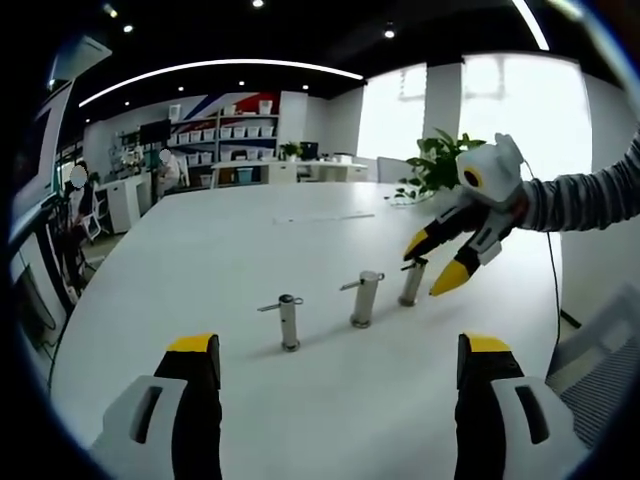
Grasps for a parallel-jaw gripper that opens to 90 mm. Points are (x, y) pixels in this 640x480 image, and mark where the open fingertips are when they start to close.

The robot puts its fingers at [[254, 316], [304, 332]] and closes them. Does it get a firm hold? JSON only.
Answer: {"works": true}

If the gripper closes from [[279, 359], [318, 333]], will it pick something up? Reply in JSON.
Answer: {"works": false, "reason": "misses"}

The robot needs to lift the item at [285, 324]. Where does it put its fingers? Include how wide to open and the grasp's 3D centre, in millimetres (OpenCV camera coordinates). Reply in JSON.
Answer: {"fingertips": [[254, 340], [301, 312]], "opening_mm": 55, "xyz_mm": [-48, 72, 174]}

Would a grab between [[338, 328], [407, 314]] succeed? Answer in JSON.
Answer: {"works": false, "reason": "misses"}

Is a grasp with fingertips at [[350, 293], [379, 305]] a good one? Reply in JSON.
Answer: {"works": true}

